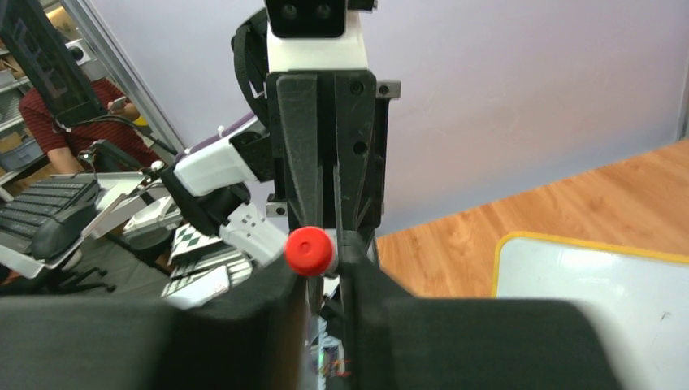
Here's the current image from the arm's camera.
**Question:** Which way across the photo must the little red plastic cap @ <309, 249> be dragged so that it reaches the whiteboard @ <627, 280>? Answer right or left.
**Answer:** Right

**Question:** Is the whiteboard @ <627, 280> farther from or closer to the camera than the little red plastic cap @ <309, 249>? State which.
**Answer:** Farther

